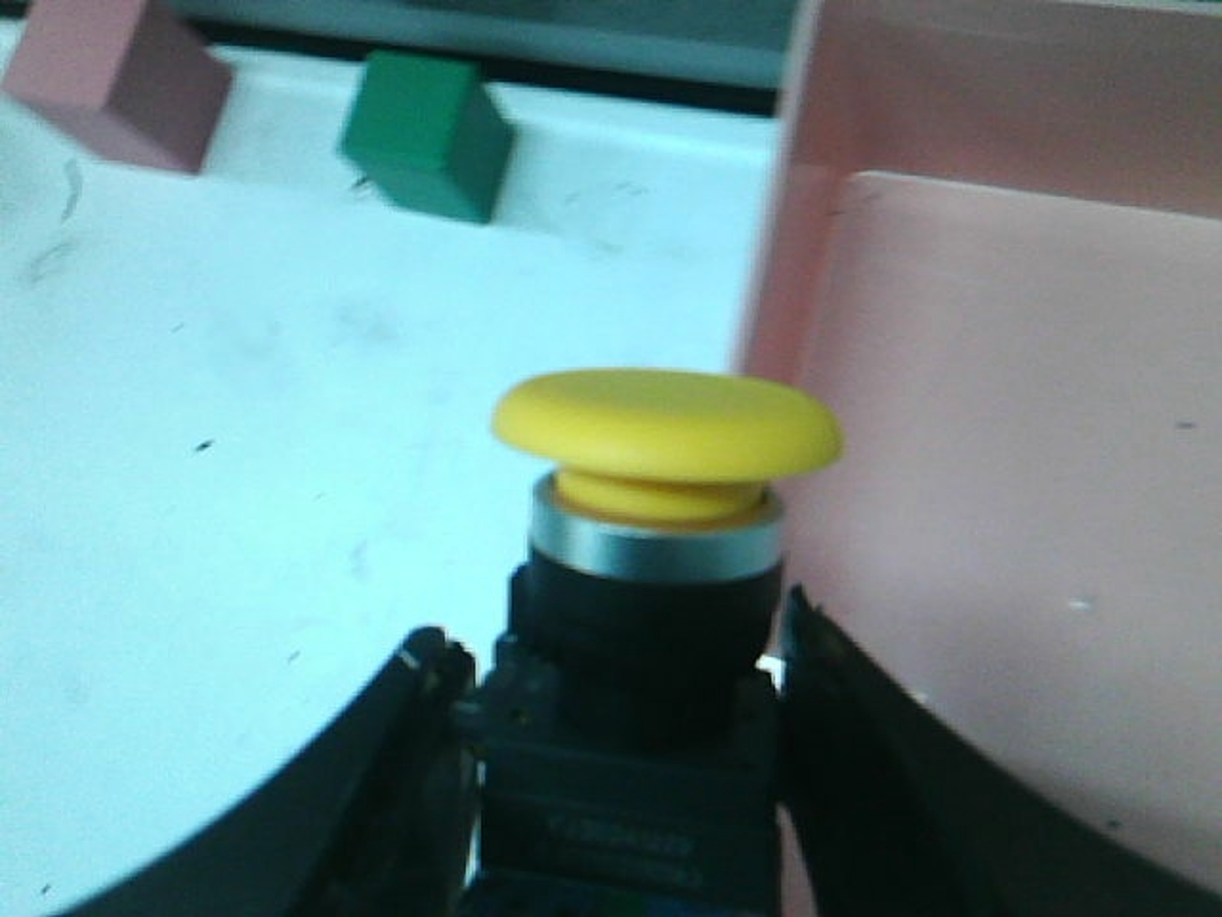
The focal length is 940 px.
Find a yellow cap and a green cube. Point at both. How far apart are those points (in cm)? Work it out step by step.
Yellow cap: pixel (655, 447), depth ≈ 8.7 cm
Green cube: pixel (426, 134), depth ≈ 36.8 cm
Offset across the image ≈ 14.0 cm
Depth offset = 36.8 - 8.7 = 28.1 cm
Total distance = √(offset across the image² + depth offset²) = √(14.0² + 28.1²) = 31.4 cm
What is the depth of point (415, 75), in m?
0.375
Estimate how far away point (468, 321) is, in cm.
40.0
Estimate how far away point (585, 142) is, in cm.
40.8
